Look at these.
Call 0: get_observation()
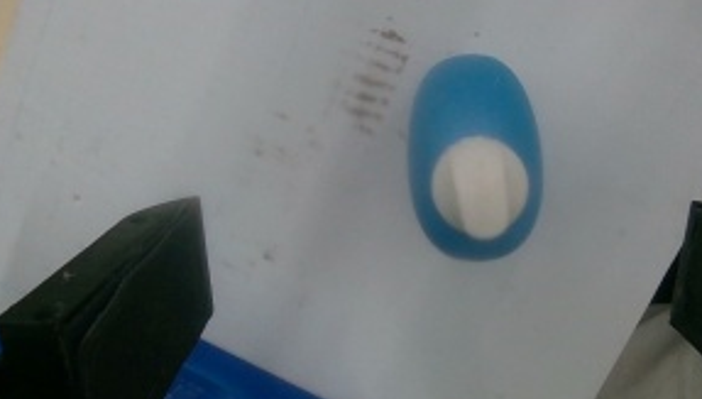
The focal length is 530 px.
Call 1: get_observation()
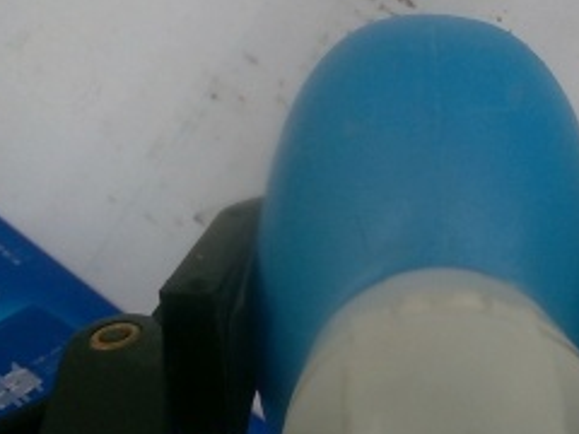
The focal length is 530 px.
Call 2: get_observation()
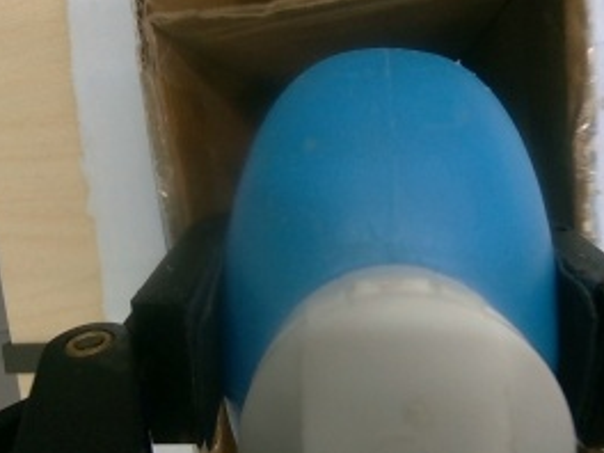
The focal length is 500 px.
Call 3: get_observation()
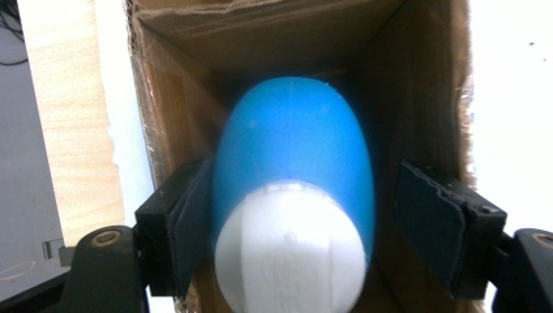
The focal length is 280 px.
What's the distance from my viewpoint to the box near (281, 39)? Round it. 12 cm
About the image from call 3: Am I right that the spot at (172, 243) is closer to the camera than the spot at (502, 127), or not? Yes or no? Yes
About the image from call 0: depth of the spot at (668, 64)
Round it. 33 cm
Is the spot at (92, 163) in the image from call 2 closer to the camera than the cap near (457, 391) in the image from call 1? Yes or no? No
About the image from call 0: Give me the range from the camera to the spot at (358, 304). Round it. 39 cm
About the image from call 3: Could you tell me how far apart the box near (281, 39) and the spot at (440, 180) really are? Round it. 8 cm
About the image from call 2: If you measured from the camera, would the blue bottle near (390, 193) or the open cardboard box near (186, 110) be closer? The blue bottle
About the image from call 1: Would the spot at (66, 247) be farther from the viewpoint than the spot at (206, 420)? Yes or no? Yes
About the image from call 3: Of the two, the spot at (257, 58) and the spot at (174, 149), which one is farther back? The spot at (257, 58)
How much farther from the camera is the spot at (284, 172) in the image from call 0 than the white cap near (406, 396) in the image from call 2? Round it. 33 cm
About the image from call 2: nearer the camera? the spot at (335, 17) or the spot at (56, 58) The spot at (335, 17)
